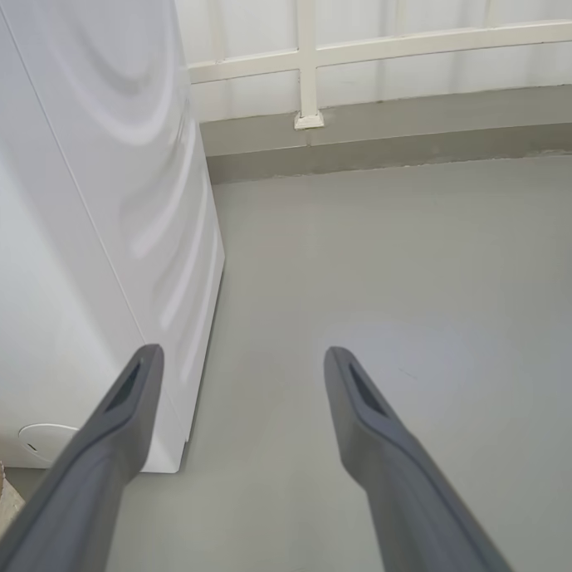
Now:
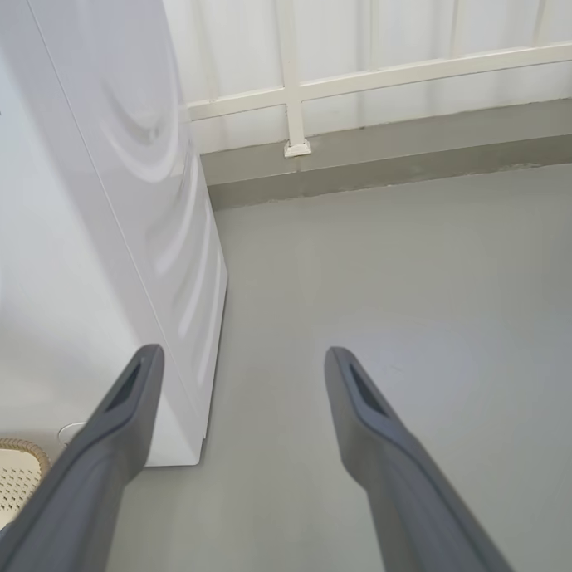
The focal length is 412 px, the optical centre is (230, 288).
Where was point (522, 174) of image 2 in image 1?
[551, 162]
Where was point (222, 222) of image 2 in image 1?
[221, 197]
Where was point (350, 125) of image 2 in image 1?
[366, 98]
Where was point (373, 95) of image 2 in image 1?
[393, 66]
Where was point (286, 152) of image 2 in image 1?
[297, 123]
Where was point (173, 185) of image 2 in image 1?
[161, 152]
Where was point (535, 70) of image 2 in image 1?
out of view
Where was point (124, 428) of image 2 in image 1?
on the gripper
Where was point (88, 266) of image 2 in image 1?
[36, 248]
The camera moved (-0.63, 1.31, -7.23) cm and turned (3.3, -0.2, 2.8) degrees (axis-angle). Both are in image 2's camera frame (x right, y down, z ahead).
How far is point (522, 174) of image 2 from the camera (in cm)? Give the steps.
Match in image 1: (551, 162)
Lens distortion: too large to triangulate
Depth by eye ≈ 93.7 cm
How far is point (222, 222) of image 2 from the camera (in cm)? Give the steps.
Match in image 1: (221, 197)
Lens distortion: small
Corrected for the turn = (221, 197) rotated by (-3.3, 0.2, -2.8) degrees = (219, 222)
Disparity in x = 219 - 222 = -3 px, too small to triangulate
Depth by eye ≈ 105.0 cm
